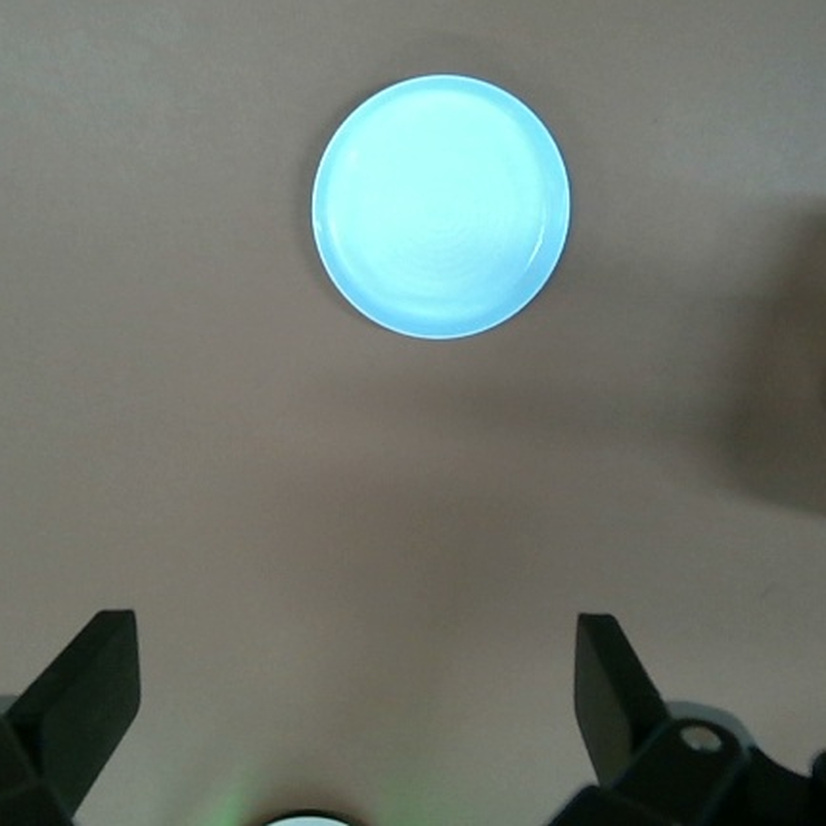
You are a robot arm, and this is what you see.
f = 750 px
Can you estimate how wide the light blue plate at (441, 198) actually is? 18.5 centimetres
